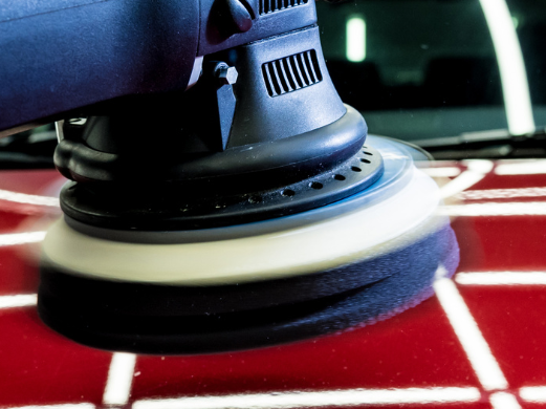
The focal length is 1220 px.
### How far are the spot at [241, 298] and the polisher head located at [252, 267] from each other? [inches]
Approx. 0.5 inches

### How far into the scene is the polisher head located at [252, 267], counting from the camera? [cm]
Approx. 44.8 centimeters

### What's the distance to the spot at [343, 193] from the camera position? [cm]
Approx. 48.2 centimeters

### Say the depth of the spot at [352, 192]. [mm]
Approx. 486 millimeters

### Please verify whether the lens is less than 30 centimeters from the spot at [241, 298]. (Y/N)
N

